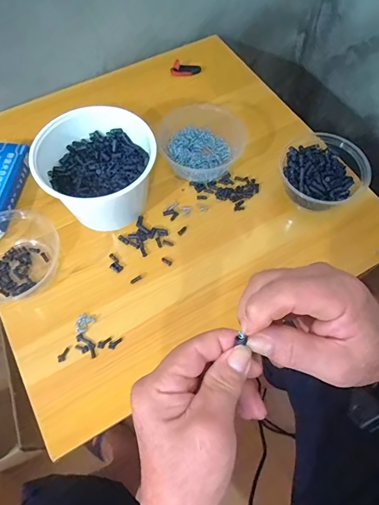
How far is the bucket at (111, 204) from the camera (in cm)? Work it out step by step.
Edges: (28, 160), (155, 160)
Real size ≈ 18.8 cm
Size in the image = 155 − 28 = 127 px
Focal length ≈ 360 px
Distance = focal length × real size ÷ size in the image = 360 × 18.8 ÷ 127 = 53.3 cm
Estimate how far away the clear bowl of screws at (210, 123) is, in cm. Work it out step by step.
Edges: (156, 138), (247, 138)
Real size ≈ 15.1 cm
Size in the image = 247 − 156 = 91 px
Distance = focal length × real size ÷ size in the image = 360 × 15.1 ÷ 91 = 59.7 cm
